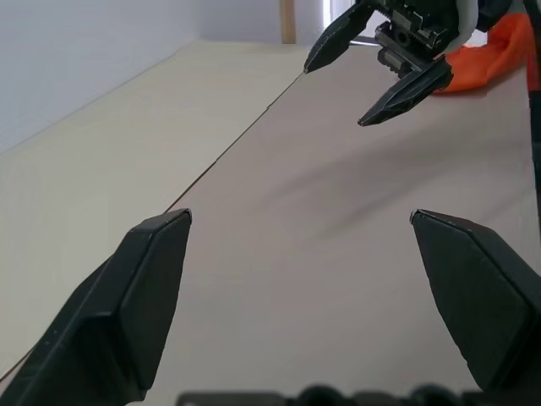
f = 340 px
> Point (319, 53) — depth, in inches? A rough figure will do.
Around 10 inches
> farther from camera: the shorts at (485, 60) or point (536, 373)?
The shorts at (485, 60)
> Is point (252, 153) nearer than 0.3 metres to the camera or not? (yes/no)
No
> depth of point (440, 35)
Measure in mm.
Around 220 millimetres
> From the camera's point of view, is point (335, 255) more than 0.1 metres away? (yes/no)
Yes
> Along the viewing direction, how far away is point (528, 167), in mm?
Around 361 millimetres
